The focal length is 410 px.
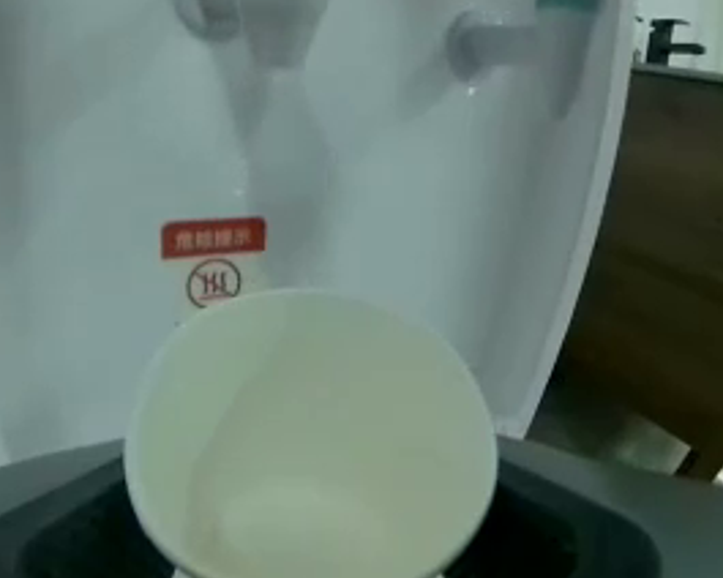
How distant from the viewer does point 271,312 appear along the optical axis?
8.3cm

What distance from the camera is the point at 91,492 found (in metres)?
0.059

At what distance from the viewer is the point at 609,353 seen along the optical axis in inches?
26.06

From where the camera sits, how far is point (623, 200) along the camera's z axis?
2.031 feet

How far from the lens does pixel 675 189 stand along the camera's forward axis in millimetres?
555

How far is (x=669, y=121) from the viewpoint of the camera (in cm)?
54.1

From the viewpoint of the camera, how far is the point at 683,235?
55.8 cm

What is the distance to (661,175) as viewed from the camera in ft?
1.858
